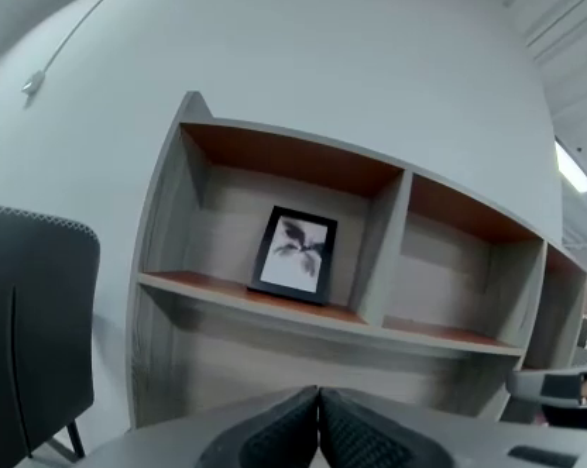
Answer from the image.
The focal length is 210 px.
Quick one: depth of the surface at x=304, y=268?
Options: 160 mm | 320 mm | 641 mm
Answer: 320 mm
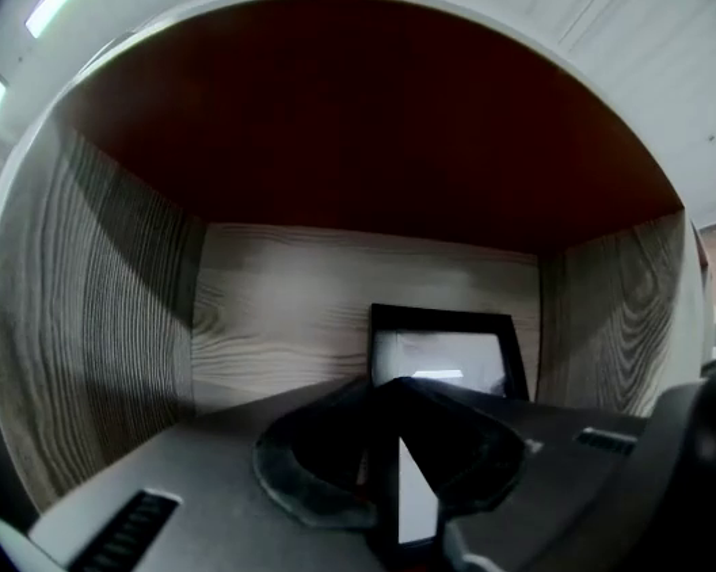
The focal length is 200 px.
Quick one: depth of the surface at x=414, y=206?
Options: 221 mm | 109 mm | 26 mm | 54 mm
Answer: 109 mm
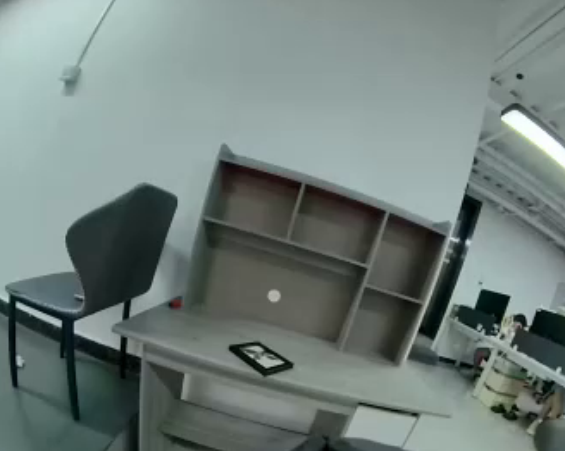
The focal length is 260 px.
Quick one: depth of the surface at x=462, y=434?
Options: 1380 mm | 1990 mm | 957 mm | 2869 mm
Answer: 1380 mm
